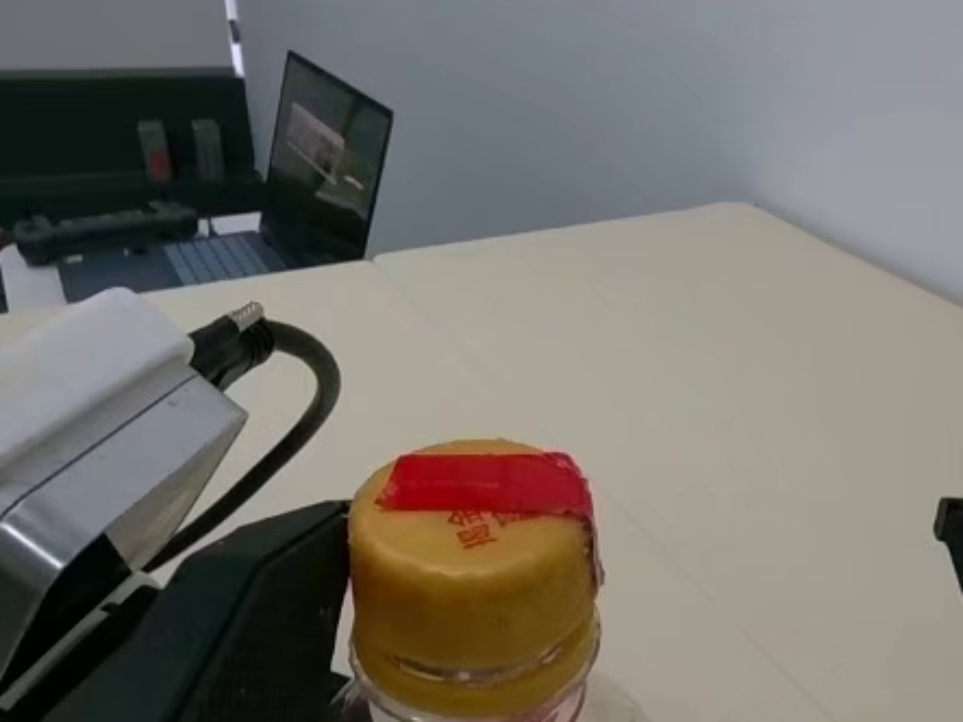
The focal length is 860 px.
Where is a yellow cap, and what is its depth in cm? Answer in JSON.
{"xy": [477, 625], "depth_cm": 8.5}
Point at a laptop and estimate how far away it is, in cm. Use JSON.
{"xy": [331, 131], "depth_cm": 95.3}
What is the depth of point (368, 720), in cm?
10.7
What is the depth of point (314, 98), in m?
0.967
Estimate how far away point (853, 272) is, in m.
0.718
